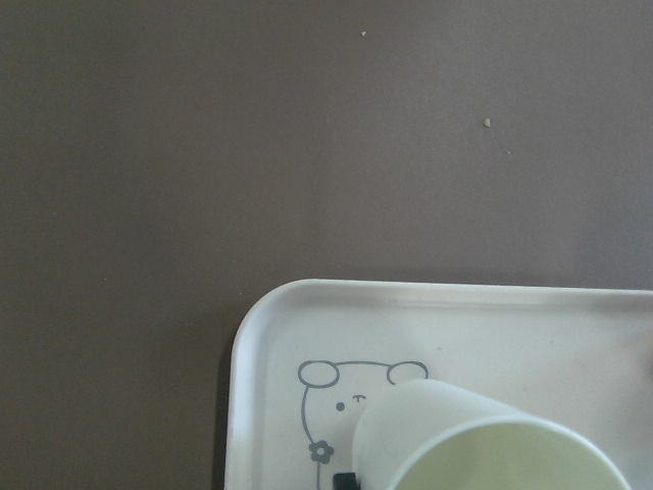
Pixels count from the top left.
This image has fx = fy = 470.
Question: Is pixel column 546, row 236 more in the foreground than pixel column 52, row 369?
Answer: No

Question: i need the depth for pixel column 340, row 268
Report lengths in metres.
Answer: 0.23

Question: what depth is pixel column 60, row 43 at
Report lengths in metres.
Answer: 0.23

